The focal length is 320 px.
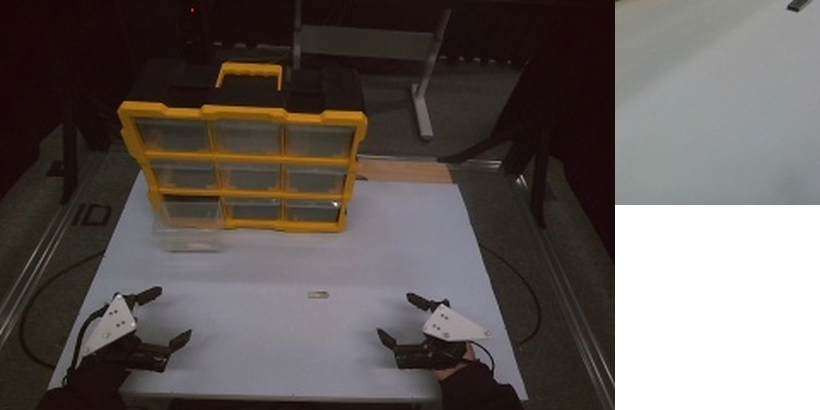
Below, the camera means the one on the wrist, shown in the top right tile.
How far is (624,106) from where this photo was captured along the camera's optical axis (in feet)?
0.681

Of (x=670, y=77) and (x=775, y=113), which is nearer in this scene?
(x=775, y=113)

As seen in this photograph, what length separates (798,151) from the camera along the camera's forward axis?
0.615 feet

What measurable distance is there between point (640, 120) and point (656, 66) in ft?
0.192

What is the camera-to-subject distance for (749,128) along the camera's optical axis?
7.84 inches

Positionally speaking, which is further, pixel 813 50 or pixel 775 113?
pixel 813 50

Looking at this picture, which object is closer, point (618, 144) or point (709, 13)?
point (618, 144)

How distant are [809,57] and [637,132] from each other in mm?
145

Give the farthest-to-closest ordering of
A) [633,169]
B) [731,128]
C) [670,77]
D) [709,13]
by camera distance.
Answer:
[709,13] → [670,77] → [731,128] → [633,169]

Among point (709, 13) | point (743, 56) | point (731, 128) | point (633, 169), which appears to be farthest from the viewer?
point (709, 13)

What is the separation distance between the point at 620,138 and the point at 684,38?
11.9 centimetres

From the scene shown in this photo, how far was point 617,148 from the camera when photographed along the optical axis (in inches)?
7.15

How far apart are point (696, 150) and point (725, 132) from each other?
0.022 metres

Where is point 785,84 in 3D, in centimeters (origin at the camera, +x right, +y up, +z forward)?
(4.6, 1.3, 23.1)

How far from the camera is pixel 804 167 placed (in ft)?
0.590

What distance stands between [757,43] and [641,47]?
0.318 ft

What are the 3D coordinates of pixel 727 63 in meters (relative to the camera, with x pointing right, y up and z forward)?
(0.007, 0.030, 0.247)

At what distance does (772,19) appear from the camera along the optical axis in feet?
0.987

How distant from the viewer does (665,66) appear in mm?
242

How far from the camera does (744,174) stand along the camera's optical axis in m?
0.174

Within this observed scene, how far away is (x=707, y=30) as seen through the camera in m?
0.285

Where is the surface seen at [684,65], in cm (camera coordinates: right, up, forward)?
(-2.6, 2.9, 24.4)

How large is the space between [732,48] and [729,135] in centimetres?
9.3
